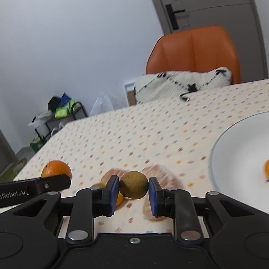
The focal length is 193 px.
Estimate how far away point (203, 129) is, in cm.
32.4
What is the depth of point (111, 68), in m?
1.704
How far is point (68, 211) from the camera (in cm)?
8.6
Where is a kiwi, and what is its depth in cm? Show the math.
Location: (133, 184)
Opposite edges: (133, 171), (133, 199)
Span in the image = 199 - 171 = 28 px
Real span ≈ 2.0 cm
Depth = focal length · real span / span in the image = 193 · 2.0 / 28 = 13.8 cm
